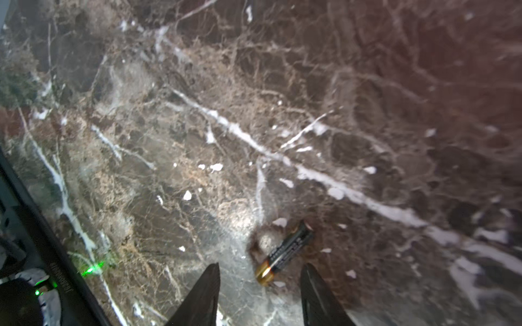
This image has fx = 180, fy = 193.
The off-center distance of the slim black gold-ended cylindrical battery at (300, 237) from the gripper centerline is 24 millimeters right.
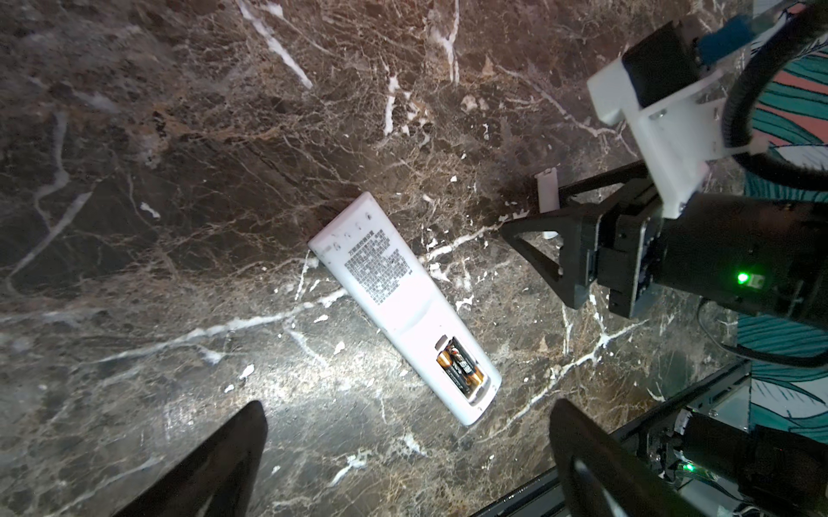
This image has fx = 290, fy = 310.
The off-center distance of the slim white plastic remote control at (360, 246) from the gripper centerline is 26 millimeters left.
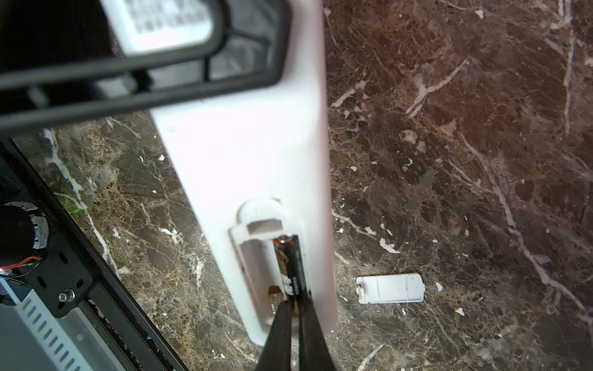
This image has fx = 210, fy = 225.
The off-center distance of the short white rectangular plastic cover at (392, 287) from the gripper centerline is 98 millimeters right.
